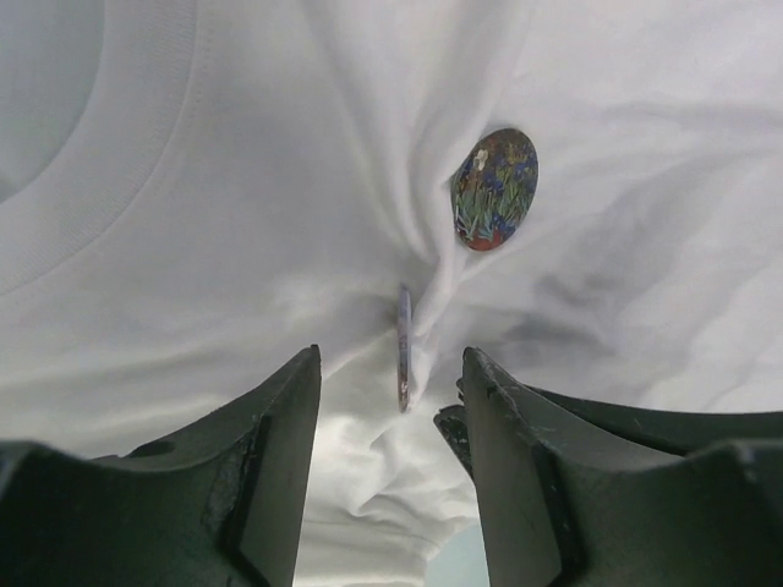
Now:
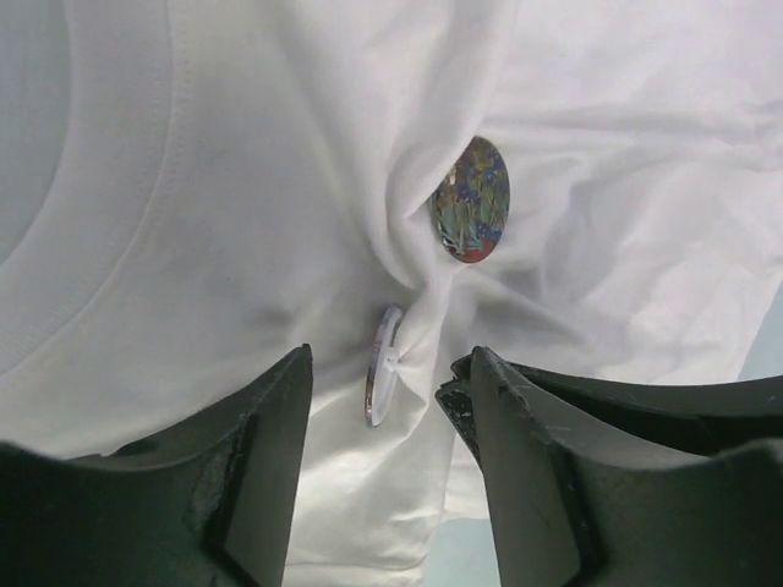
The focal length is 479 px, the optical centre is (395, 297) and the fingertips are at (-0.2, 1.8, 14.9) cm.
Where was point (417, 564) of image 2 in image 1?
[432, 545]
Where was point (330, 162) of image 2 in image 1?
[352, 122]
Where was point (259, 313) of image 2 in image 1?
[270, 270]
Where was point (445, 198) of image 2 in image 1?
[470, 182]
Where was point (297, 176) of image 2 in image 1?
[316, 135]
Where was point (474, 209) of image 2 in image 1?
[494, 200]
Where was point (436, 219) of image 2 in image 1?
[455, 200]
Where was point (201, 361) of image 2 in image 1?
[209, 307]
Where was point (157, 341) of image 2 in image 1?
[167, 280]
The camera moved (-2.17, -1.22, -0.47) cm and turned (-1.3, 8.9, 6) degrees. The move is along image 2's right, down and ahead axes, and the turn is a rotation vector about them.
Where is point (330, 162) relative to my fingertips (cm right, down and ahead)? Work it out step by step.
In image 1: (352, 122)
Lens distortion: small
Without the rotation = (352, 122) rotated by (1.3, -8.9, -6) degrees = (255, 114)
Parallax in x = 255 − 330 = -75 px
Pixels from centre = 255 − 395 = -140 px
Depth = (focal length × move right − pixels from centre × move ahead) / parallax = (479 × (-2.17) − (-140) × (-0.47)) / (-75) = (-1039.43 − 65.8) / (-75) = -1105.23 / (-75) = 14.7 cm
Right of the camera = (x − centre x) × depth / focal length = (330 − 395) × 14.7 / 479 = -2.0 cm
Down from the camera = (y − centre y) × depth / focal length = (162 − 297) × 14.7 / 479 = -4.1 cm
Offset = (right, down, depth) − fingertips = (-2.0, -4.1, 14.7) − (-0.2, 1.8, 14.9) = (-1.8, -5.9, -0.2) cm
Would the fingertips close on that exact spot? no
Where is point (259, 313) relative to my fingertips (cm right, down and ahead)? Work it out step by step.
In image 1: (270, 270)
Lens distortion: small
Without the rotation = (270, 270) rotated by (1.3, -8.9, -6) degrees = (183, 275)
Parallax in x = 183 − 259 = -76 px
Pixels from centre = 183 − 395 = -212 px
Depth = (focal length × move right − pixels from centre × move ahead) / parallax = (479 × (-2.17) − (-212) × (-0.47)) / (-76) = (-1039.43 − 99.64) / (-76) = -1139.07 / (-76) = 15.0 cm
Right of the camera = (x − centre x) × depth / focal length = (259 − 395) × 15.0 / 479 = -4.3 cm
Down from the camera = (y − centre y) × depth / focal length = (313 − 297) × 15.0 / 479 = 0.5 cm
Offset = (right, down, depth) − fingertips = (-4.3, 0.5, 15.0) − (-0.2, 1.8, 14.9) = (-4.1, -1.3, 0.1) cm
Would the fingertips close on that exact spot? maybe
